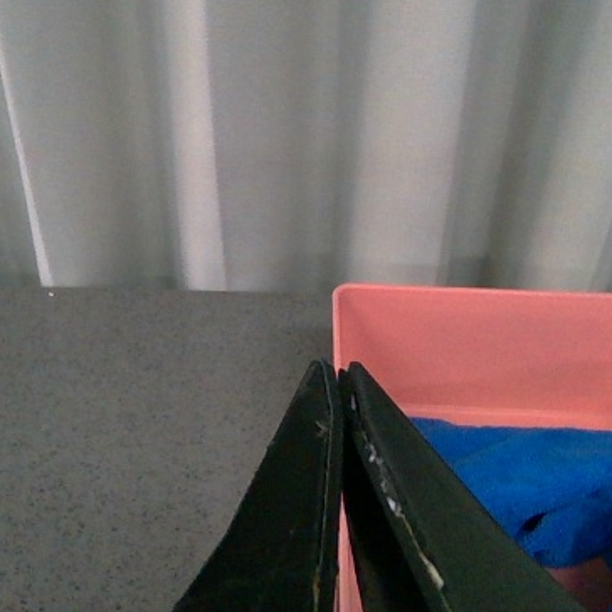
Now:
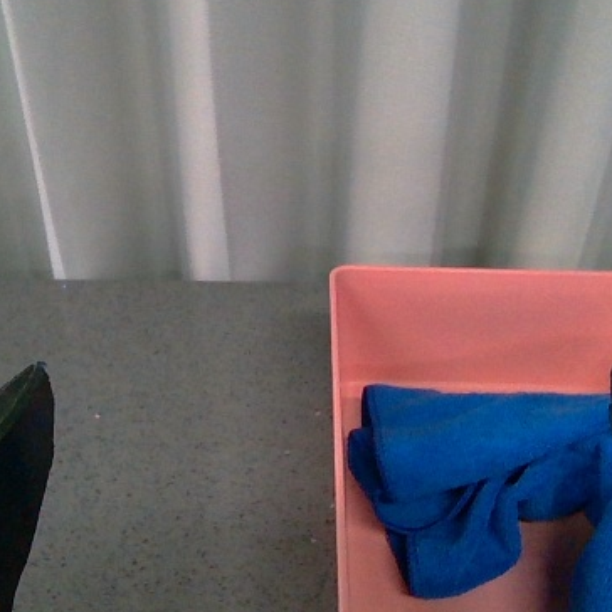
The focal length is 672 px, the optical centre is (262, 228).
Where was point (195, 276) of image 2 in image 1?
[190, 285]
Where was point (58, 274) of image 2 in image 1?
[45, 281]
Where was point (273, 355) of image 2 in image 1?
[270, 373]
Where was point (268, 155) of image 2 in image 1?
[268, 160]
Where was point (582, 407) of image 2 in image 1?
[605, 449]
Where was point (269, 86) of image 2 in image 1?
[271, 87]
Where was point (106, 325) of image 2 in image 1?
[95, 337]
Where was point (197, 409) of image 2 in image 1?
[189, 433]
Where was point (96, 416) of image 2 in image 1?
[81, 439]
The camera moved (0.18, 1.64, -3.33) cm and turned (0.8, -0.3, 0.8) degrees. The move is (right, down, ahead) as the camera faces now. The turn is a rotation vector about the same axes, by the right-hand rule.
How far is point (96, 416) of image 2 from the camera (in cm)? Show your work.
Same point in image 1: (81, 439)
Lens distortion: small
Without the rotation = (81, 439) rotated by (-0.8, 0.3, -0.8) degrees = (87, 452)
Disparity in y = 452 − 416 = 36 px
Pixels from centre = 452 − 228 = 224 px
Depth = (focal length × move down − pixels from centre × move ahead) / disparity = (672 × 1.64 − 224 × (-3.33)) / 36 = (1102.08 − (-745.92)) / 36 = 1848 / 36 = 51.3 cm
